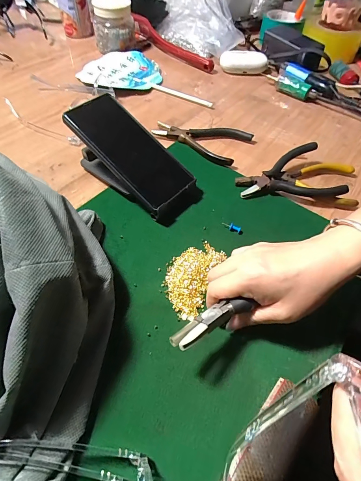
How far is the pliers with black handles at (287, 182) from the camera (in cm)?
39.1
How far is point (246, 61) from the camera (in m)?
0.567
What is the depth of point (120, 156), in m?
0.345
